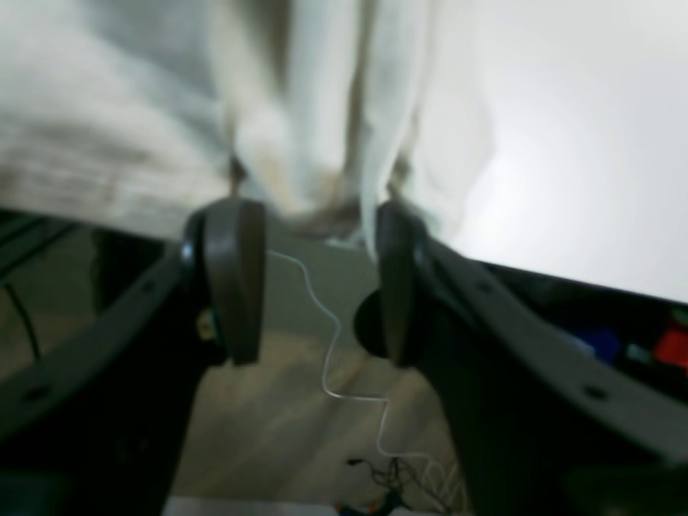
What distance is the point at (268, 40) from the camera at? About 0.100 m.
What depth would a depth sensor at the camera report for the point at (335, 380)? Approximately 0.954 m.
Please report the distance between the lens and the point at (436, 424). 1.049 m or so.
